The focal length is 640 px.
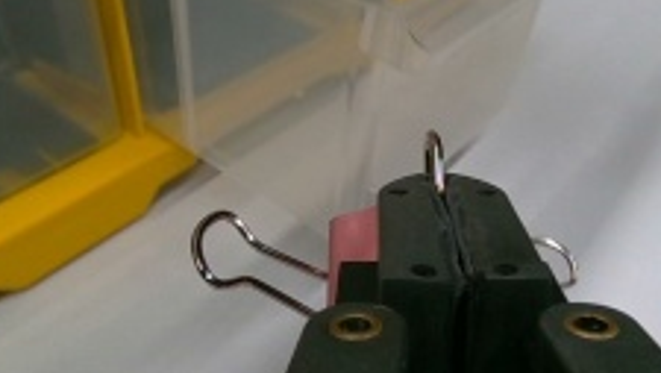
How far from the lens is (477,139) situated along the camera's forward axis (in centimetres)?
28.5

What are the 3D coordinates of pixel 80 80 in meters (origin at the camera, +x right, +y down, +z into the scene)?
(-0.077, -0.033, 0.208)

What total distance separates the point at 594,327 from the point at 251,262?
15.8cm

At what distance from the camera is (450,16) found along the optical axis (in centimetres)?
15.2

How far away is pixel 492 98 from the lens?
252 mm

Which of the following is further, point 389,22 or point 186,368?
point 186,368

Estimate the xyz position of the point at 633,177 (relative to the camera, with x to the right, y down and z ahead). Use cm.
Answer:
(13.5, -0.4, 27.1)

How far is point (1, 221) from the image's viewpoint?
0.197 m

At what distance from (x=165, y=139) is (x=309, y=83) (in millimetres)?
81

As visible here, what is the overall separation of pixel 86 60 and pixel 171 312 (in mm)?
82

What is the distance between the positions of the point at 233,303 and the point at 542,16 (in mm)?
292

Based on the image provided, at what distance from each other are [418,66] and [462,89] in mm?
77

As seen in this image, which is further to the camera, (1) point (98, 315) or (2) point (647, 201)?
(2) point (647, 201)

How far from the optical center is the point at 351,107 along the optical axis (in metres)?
0.167

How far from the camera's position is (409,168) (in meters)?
0.212

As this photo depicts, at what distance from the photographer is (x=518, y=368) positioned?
8.2 centimetres

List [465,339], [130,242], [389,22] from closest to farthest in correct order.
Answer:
[465,339] < [389,22] < [130,242]

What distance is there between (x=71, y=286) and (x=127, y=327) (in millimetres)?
26

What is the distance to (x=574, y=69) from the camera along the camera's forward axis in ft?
1.132

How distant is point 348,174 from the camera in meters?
0.182

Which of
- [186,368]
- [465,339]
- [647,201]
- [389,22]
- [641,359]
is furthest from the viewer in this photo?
[647,201]

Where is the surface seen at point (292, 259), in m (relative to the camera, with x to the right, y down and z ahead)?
(-0.012, 0.025, 0.216)

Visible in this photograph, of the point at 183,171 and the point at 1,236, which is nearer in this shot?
the point at 1,236
